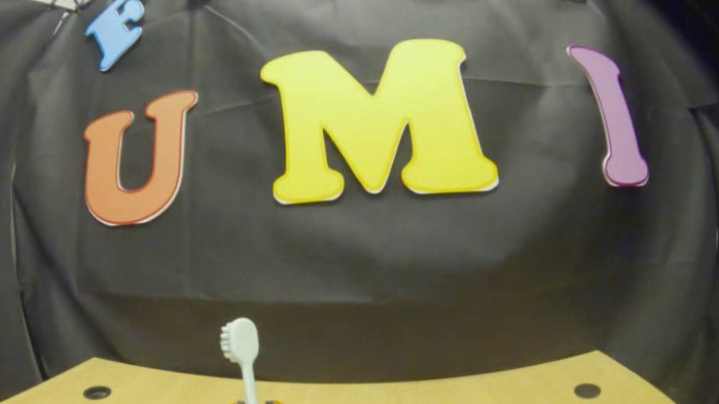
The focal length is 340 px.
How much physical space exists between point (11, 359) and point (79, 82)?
91.4 cm

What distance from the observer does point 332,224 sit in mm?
523

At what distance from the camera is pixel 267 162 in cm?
54.8

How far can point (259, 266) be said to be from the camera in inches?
20.40

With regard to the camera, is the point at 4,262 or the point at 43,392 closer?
the point at 43,392

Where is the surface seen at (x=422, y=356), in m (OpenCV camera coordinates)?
(0.125, 0.288, 0.506)

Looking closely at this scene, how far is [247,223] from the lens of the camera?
0.532 metres

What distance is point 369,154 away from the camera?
533 mm

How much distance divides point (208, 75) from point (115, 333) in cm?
67.6

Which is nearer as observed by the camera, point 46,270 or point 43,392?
point 43,392

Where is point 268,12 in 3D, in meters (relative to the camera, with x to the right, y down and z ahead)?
(-0.149, -0.479, 0.589)

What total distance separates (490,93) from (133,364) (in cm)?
95.7

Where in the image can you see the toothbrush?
(244, 362)

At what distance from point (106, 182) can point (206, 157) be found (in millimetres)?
260

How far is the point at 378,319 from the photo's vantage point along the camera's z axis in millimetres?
502

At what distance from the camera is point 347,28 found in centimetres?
56.6

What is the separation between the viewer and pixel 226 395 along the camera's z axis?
44.4 cm
